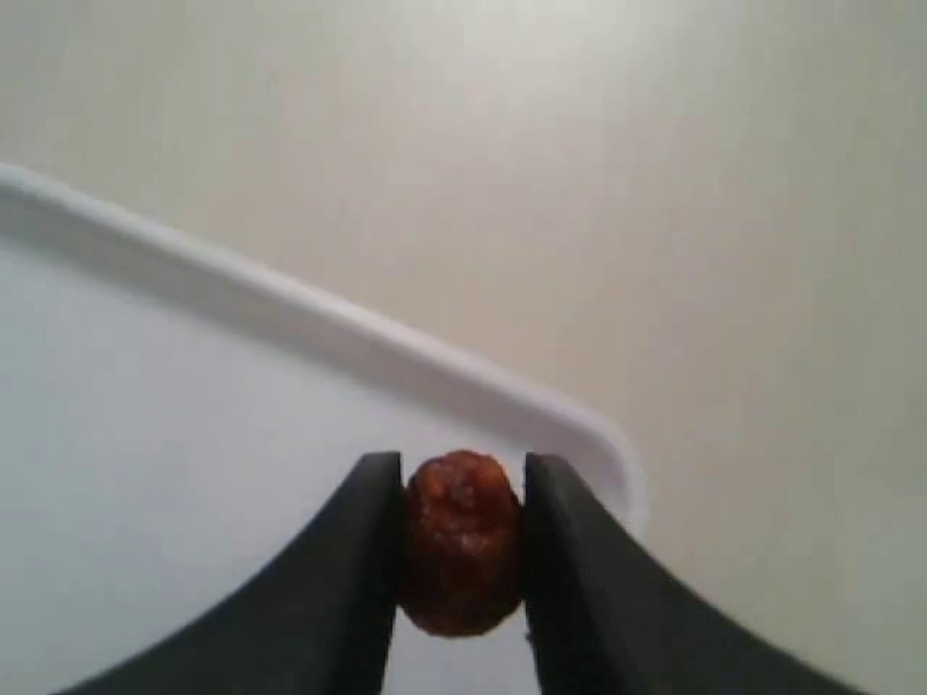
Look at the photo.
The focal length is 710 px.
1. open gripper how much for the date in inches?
0.7 inches
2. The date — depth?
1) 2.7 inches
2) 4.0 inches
2
